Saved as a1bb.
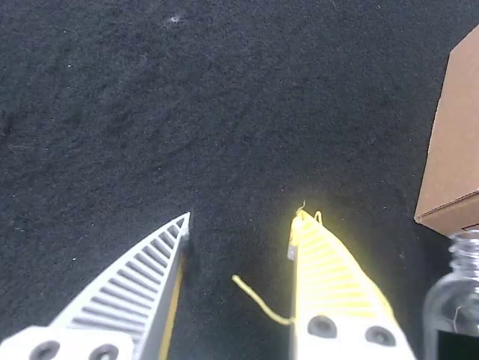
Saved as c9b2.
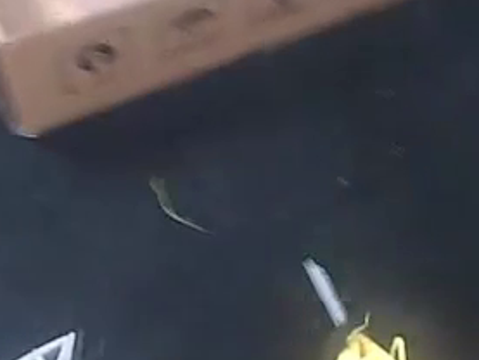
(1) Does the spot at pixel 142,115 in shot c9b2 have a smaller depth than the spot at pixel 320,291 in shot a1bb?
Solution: No
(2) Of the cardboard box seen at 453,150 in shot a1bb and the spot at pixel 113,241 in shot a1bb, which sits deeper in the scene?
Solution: The cardboard box seen at 453,150 in shot a1bb
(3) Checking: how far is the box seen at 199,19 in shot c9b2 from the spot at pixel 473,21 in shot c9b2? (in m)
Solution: 0.104 m
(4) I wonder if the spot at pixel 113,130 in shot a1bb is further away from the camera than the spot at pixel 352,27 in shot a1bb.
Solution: No
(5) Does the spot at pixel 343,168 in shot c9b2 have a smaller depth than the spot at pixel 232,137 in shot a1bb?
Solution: No
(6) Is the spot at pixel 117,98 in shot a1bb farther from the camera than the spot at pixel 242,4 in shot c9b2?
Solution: No
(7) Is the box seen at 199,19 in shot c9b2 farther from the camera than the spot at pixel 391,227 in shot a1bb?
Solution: Yes
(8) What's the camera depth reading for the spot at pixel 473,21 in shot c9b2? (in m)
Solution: 0.293 m
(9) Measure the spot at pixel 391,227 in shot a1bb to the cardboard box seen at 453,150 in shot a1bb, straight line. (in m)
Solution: 0.059 m
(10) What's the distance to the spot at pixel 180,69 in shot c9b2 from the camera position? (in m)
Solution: 0.275 m
